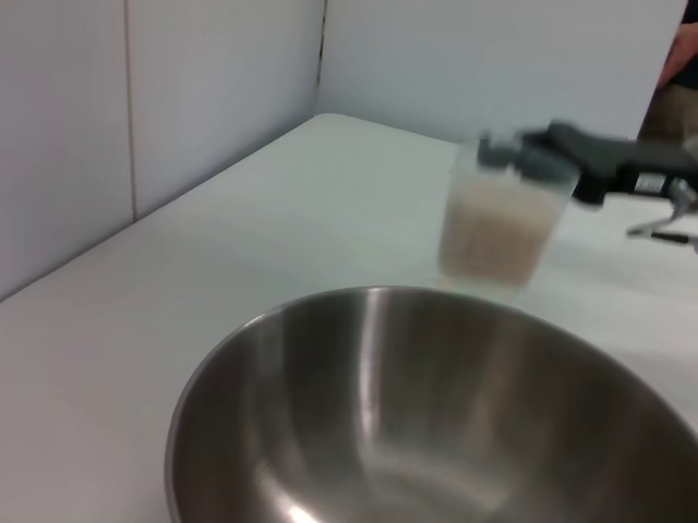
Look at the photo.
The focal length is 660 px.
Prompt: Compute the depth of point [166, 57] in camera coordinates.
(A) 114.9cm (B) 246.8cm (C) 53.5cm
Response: C

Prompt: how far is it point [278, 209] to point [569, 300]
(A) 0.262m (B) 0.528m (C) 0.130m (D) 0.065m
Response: A

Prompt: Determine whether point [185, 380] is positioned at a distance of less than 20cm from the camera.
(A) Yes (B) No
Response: B

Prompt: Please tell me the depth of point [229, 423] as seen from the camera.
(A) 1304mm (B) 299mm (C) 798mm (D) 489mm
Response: B

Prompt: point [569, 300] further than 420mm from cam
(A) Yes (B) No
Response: A

